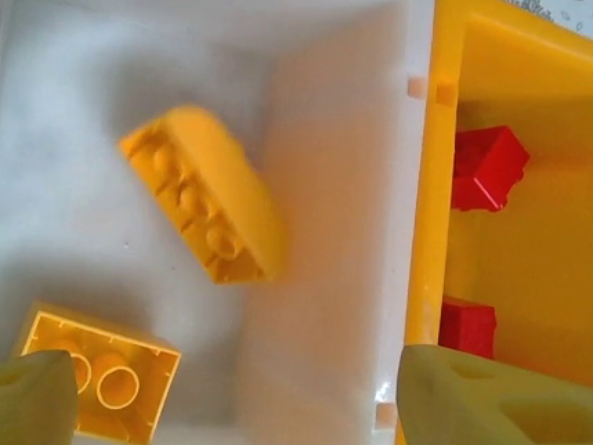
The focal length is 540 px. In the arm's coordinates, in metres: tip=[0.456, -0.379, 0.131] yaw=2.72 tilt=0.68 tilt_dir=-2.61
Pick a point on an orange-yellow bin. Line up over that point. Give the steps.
Orange-yellow bin: pixel (554, 79)
Where the gripper would land: (111, 298)
Offset right in the picture ≈ 0.148 m
Offset up in the picture ≈ 0.075 m
Picture right, in the arm's axes = (cos(yaw), sin(yaw)) = (cos(2.72), sin(2.72)) = (-0.912, 0.409)
Picture up, in the arm's axes = (-sin(yaw), cos(yaw)) = (-0.409, -0.912)
Move = offset right × picture right + offset up × picture up = 0.148 × (-0.912, 0.409) + 0.075 × (-0.409, -0.912) = (-0.166, -0.008) m
Goal = tip + move = (0.456, -0.379) + (-0.166, -0.008) = (0.290, -0.387) m
Length of the move = √((-0.166)² + (-0.008)²) = 0.166 m
Lined up already (within 0.02 m)? 0.166 ≥ 0.02, so no
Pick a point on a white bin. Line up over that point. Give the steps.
White bin: pixel (333, 21)
Where the gripper would land: (111, 298)
Offset right in the picture ≈ 0.057 m
Offset up in the picture ≈ 0.087 m
Picture right, in the arm's axes = (cos(yaw), sin(yaw)) = (cos(2.72), sin(2.72)) = (-0.912, 0.409)
Picture up, in the arm's axes = (-sin(yaw), cos(yaw)) = (-0.409, -0.912)
Move = offset right × picture right + offset up × picture up = 0.057 × (-0.912, 0.409) + 0.087 × (-0.409, -0.912) = (-0.088, -0.056) m
Goal = tip + move = (0.456, -0.379) + (-0.088, -0.056) = (0.368, -0.435) m
Length of the move = √((-0.088)² + (-0.056)²) = 0.104 m
Lined up already (within 0.02 m)? 0.104 ≥ 0.02, so no
